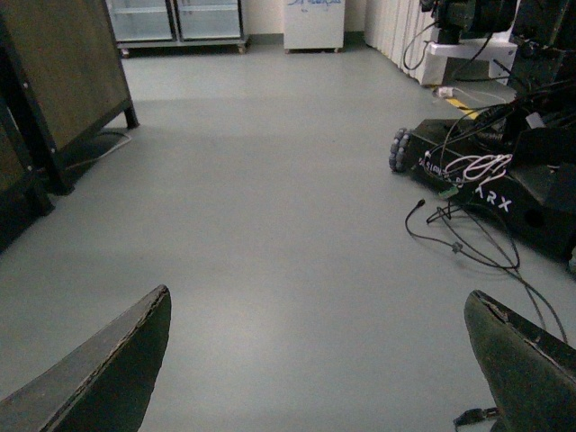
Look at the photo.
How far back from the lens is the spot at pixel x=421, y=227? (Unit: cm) Roughly 101.7 centimetres from the viewpoint.
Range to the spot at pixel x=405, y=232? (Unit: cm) 99.9 centimetres, roughly.
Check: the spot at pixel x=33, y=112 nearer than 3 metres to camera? yes
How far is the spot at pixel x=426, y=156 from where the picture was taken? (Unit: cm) I'd estimate 109.5 centimetres.
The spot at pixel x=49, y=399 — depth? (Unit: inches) Depth: 2.4 inches.
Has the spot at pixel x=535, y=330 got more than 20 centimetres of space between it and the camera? no
